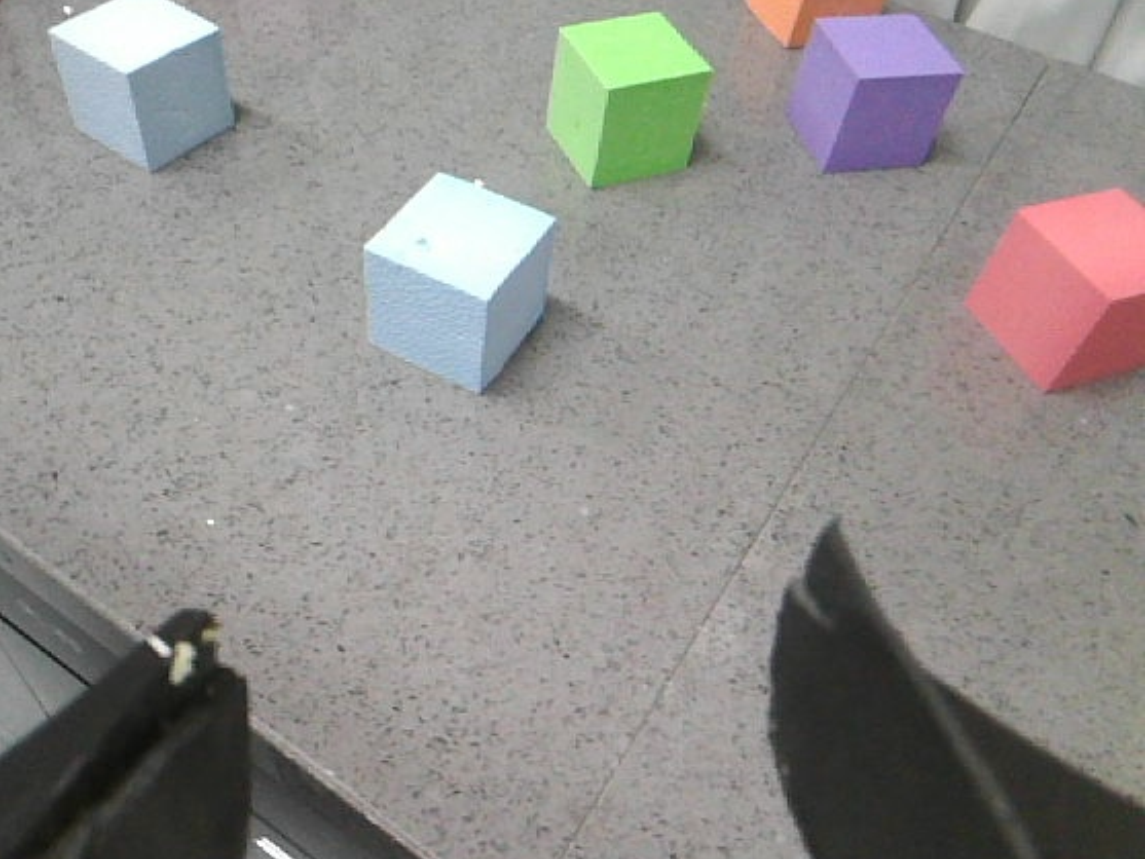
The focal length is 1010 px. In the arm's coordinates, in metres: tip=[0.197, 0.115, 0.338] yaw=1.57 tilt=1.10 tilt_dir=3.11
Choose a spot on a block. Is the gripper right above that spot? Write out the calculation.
Block: at (457, 268)
Spot straight below the gripper: below the image
Offset right in the image ≈ -0.006 m
Offset up in the image ≈ 0.262 m
Image right, in the arm's axes = (cos(yaw), sin(yaw)) = (cos(1.57), sin(1.57)) = (0.001, 1.000)
Image up, in the arm's axes = (-sin(yaw), cos(yaw)) = (-1.000, 0.001)
Move = offset right · image right + offset up · image up = -0.006 · (0.001, 1.000) + 0.262 · (-1.000, 0.001) = (-0.262, -0.006) m
New position = tip + move = (0.197, 0.115) + (-0.262, -0.006) = (-0.065, 0.109) m
Length of the move = √((-0.262)² + (-0.006)²) = 0.262 m
Lined up (within 0.02 m)? 0.262 ≥ 0.02, so no
